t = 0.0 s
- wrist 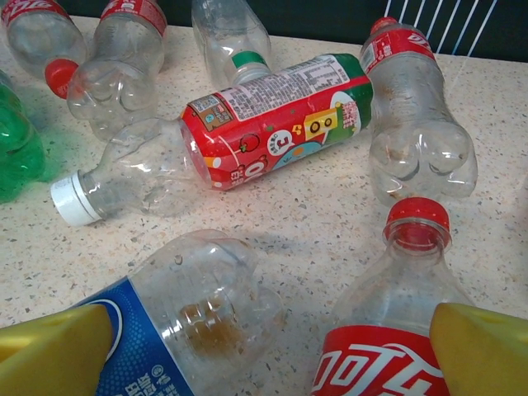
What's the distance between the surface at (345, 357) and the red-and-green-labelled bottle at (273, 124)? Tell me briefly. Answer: The distance is about 13 centimeters.
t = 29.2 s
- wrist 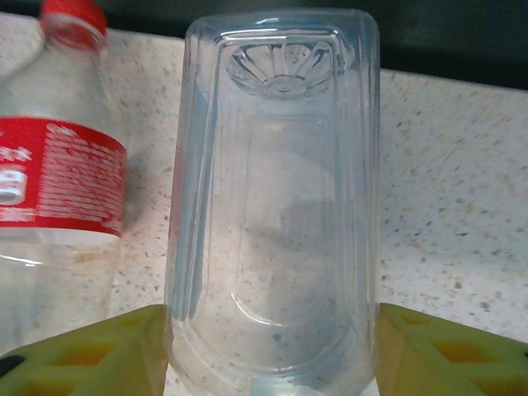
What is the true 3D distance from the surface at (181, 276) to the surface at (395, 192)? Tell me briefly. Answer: Roughly 11 centimeters.
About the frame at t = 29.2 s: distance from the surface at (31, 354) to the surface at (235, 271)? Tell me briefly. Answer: roughly 9 centimeters
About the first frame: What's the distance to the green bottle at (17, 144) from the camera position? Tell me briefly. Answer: I'd estimate 20 centimeters.
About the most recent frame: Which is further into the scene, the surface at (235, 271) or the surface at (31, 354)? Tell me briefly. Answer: The surface at (235, 271) is deeper.
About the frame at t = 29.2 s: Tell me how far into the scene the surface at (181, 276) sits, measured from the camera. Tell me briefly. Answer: Close to 14 centimeters.
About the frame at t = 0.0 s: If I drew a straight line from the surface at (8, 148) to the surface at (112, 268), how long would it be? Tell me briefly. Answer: It comes to 10 centimeters.
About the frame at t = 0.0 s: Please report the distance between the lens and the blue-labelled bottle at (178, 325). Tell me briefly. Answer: Its depth is about 11 centimeters.
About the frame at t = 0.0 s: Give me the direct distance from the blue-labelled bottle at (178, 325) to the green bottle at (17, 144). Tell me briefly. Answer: Just about 17 centimeters.
